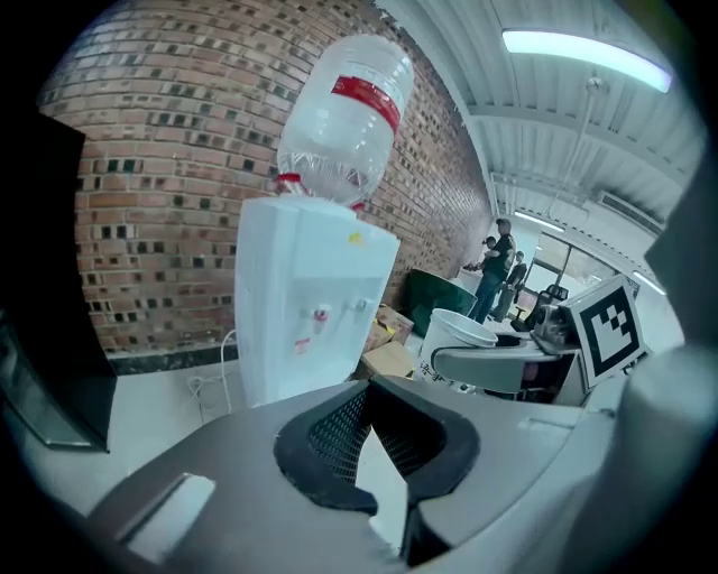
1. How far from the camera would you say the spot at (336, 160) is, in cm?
approx. 25.5 cm
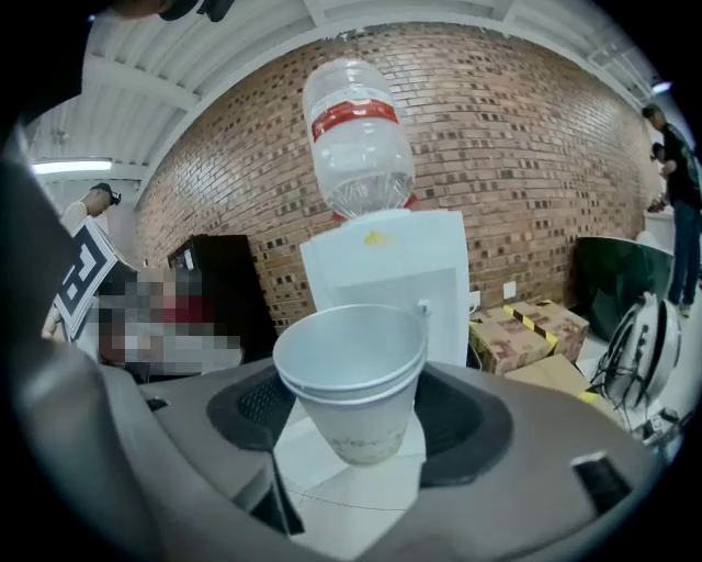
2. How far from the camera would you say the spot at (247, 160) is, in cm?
approx. 83.7 cm
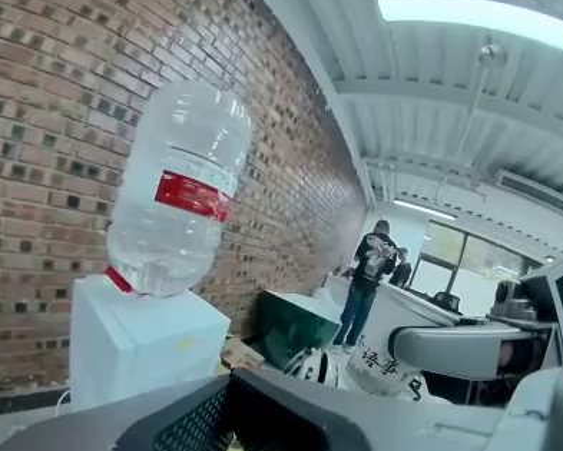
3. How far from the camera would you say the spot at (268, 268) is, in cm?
approx. 175.1 cm
